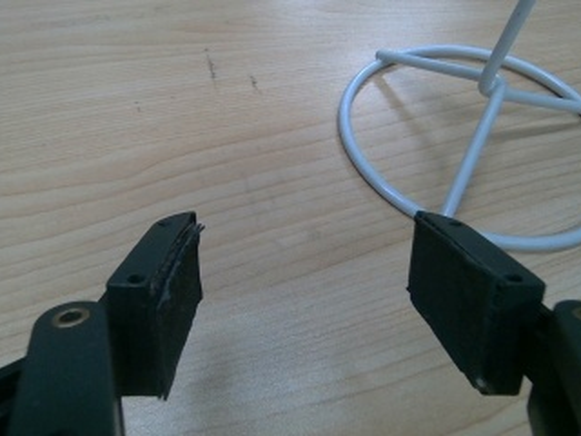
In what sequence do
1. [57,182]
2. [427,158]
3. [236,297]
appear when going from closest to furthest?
[236,297] → [57,182] → [427,158]

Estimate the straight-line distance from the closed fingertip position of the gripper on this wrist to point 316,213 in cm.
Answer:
5.8

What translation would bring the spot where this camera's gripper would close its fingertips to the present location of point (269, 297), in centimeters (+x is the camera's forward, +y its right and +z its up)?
(3.4, -1.0, -2.2)

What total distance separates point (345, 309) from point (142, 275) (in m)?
0.09

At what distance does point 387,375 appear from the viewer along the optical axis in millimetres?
135

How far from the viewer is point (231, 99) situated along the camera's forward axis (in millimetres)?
208

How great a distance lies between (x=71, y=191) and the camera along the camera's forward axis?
16.8cm

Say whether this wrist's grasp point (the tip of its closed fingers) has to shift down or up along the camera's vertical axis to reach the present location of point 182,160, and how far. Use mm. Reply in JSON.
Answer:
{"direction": "up", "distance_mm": 34}

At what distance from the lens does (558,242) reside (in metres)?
0.17

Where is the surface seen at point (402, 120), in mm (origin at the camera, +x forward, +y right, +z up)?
(206, 57, 50)

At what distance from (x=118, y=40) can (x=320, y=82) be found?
12.5 cm

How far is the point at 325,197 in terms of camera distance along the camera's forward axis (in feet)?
0.58

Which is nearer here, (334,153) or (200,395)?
(200,395)

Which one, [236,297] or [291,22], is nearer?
[236,297]

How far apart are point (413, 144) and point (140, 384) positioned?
0.17 metres

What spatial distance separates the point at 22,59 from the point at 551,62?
0.31 m

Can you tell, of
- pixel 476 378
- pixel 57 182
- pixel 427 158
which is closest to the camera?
pixel 476 378

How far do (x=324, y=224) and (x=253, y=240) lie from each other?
31mm

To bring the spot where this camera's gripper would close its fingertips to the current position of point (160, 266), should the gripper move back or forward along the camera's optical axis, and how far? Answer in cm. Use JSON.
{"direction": "back", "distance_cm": 4.0}

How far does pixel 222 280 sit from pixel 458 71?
15.5 cm

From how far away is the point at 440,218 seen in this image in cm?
9.7

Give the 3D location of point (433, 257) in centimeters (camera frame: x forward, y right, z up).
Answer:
(9.3, 3.3, -0.9)

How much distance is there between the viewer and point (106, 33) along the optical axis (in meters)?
0.23

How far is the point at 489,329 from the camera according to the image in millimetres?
74

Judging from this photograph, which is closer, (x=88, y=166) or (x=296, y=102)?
(x=88, y=166)

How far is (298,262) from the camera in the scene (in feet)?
0.51

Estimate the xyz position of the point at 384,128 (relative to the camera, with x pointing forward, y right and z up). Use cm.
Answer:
(20.3, 4.7, 4.5)
